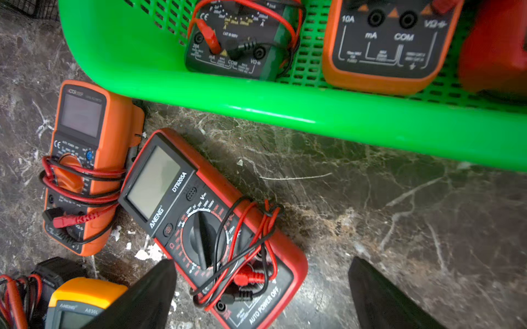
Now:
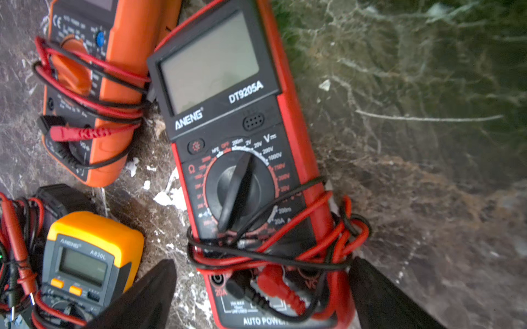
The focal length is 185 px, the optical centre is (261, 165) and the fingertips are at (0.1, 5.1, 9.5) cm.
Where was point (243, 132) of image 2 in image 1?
[189, 203]
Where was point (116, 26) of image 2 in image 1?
[100, 147]
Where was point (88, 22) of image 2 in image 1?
[80, 145]
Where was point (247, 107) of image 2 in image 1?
[184, 188]
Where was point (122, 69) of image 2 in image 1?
[105, 171]
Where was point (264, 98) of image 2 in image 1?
[190, 178]
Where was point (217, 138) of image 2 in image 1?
[177, 216]
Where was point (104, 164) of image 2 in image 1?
[95, 238]
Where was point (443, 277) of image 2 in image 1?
[326, 275]
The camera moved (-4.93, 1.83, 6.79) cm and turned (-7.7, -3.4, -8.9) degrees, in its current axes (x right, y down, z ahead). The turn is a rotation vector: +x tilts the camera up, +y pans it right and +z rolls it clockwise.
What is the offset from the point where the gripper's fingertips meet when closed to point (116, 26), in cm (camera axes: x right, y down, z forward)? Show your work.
Same point in image 1: (100, 147)
Lens distortion: small, but non-square pixels can throw off triangulation
Depth: about 11.8 cm
Right of the camera: about -9.3 cm
Down from the camera: about -8.3 cm
From the fingertips = (right, down, depth) - fingertips = (-9.3, -8.3, 11.8) - (0.1, 5.1, 9.5) = (-9.4, -13.4, 2.3) cm
Between the fingers? no
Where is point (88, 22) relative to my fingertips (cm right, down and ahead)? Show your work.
Same point in image 1: (80, 145)
Lens distortion: small, but non-square pixels can throw off triangulation
Depth: about 12.5 cm
Right of the camera: about -11.7 cm
Down from the camera: about -9.0 cm
From the fingertips = (right, down, depth) - fingertips = (-11.7, -9.0, 12.5) - (0.1, 5.1, 9.5) = (-11.8, -14.1, 3.0) cm
Between the fingers? no
